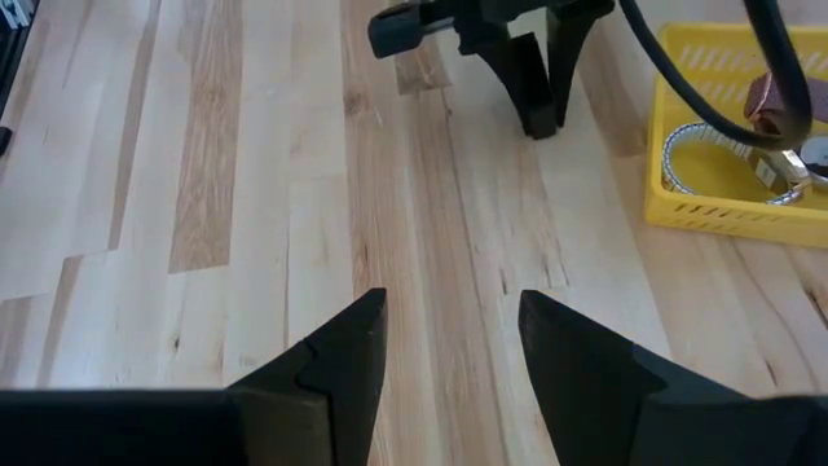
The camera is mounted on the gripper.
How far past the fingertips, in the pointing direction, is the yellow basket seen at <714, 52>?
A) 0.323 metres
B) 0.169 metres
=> B)
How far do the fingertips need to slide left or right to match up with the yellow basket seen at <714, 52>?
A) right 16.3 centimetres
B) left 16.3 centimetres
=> A)
